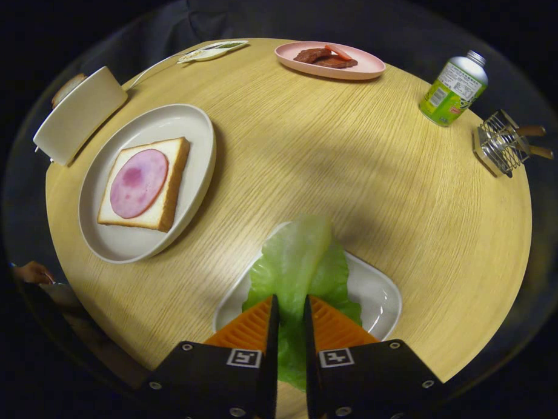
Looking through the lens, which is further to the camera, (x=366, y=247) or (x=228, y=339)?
(x=366, y=247)

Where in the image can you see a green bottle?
(454, 90)

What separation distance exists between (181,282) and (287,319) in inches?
4.03

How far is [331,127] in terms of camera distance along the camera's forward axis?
194 millimetres

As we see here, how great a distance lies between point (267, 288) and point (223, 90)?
296mm

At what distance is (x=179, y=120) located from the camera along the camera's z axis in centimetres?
19.0

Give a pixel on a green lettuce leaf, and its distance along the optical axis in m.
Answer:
(294,262), 0.139 m

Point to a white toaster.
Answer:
(79,114)

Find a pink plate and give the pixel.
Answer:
[365,70]

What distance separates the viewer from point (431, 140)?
0.187 meters

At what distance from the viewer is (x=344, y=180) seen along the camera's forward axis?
173 mm

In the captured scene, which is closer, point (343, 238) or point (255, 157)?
point (343, 238)

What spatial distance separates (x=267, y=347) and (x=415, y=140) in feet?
0.886

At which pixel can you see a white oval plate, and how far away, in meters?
[165,123], 0.194 meters

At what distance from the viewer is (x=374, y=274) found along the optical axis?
0.459 feet

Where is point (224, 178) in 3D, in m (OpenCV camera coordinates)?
(-0.052, -0.034, 0.182)

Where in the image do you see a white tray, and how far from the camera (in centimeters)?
[380, 293], 13.6 centimeters

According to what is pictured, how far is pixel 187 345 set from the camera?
6.5cm

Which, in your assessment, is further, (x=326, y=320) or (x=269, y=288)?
(x=269, y=288)

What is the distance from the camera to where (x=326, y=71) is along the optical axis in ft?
0.675

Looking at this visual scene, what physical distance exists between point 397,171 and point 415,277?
120 millimetres

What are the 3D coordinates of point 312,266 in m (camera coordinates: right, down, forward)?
(0.024, 0.047, 0.137)

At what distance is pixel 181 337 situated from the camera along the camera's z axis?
0.139 m
